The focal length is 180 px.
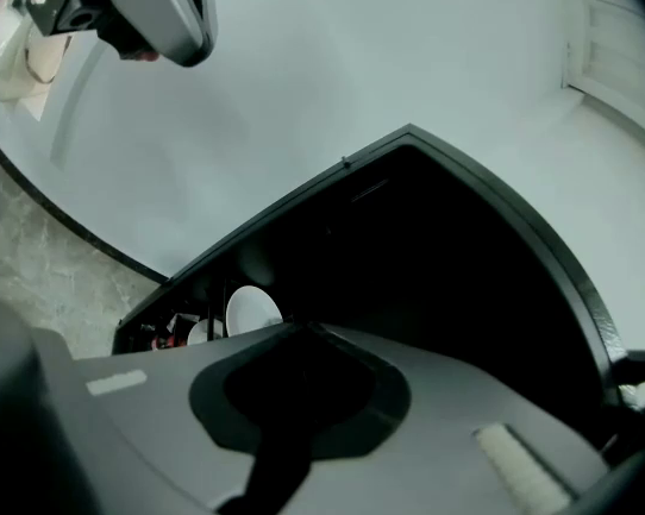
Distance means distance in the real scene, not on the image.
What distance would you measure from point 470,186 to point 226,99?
1.532 ft

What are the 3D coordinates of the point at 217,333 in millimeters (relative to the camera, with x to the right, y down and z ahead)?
(-259, 198, 396)

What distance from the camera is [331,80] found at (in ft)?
0.97

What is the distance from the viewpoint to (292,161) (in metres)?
0.44

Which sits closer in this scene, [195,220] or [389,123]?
[389,123]

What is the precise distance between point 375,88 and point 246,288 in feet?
1.79

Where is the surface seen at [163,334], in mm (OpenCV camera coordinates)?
(-411, 217, 359)

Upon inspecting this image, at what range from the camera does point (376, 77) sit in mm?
306

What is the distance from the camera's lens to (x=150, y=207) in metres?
0.40

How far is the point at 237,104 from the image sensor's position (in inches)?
11.36

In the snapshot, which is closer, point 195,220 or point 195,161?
point 195,161

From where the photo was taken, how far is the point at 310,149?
0.42 metres

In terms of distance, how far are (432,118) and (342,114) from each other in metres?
0.30

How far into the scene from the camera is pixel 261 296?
337 millimetres

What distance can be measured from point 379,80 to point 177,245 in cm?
82.1

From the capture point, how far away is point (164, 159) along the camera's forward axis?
0.32 metres

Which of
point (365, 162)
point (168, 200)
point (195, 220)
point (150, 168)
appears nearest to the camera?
point (365, 162)
